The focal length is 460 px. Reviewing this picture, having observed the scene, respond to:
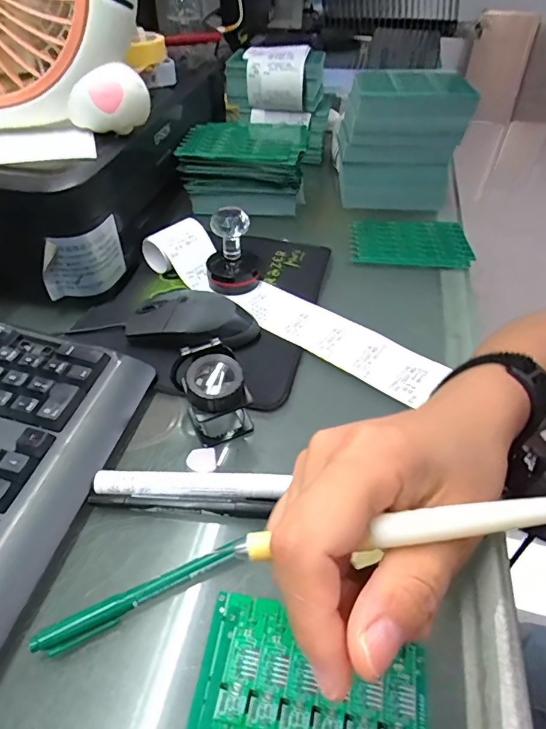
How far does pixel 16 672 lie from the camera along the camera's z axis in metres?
0.233

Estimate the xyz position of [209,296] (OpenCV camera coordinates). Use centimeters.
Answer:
(-5.6, -6.0, 40.9)

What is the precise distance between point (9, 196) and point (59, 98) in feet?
0.324

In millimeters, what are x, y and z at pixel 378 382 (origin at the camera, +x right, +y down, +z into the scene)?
(85, 15, 375)

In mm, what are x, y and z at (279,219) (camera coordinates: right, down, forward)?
(8, -184, 589)

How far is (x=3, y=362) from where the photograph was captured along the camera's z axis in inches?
13.40

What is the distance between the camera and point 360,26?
136.7 centimetres

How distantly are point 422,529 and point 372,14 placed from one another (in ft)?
5.329

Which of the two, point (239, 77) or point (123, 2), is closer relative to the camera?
point (123, 2)

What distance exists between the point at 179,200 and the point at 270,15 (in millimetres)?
976

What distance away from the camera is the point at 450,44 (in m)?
1.312

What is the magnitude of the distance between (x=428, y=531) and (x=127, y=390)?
0.861 ft

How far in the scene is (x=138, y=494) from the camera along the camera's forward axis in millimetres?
294

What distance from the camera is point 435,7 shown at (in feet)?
4.307

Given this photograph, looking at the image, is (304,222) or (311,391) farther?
(304,222)

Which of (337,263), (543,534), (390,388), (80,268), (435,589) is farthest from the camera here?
(337,263)

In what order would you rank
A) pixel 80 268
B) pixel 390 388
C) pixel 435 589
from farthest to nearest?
pixel 80 268 > pixel 390 388 > pixel 435 589

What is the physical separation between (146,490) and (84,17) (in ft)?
1.196

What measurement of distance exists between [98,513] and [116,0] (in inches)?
15.34

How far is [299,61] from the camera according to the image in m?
0.618

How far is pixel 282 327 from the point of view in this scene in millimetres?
427

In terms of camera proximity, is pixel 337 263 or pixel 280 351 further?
pixel 337 263

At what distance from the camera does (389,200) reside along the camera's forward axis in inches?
23.07
